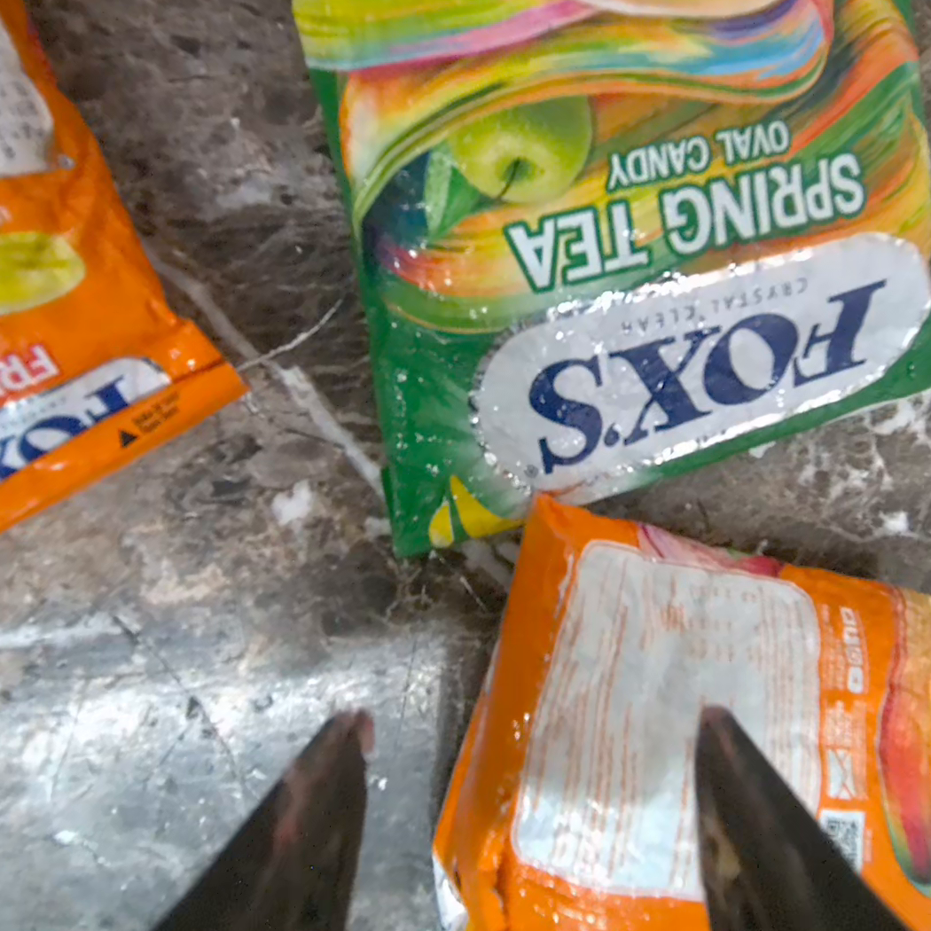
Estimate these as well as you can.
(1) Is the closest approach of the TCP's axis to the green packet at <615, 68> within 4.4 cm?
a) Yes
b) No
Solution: b
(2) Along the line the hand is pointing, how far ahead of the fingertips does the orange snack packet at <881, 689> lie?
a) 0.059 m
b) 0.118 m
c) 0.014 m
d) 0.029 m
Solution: d
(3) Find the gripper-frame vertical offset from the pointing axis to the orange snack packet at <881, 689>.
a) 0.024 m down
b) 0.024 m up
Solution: a
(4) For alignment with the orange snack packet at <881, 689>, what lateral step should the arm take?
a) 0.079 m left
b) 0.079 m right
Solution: b
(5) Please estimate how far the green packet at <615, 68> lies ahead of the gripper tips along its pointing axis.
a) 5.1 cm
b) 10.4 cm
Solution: a
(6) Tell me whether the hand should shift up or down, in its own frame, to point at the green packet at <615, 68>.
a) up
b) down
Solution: a
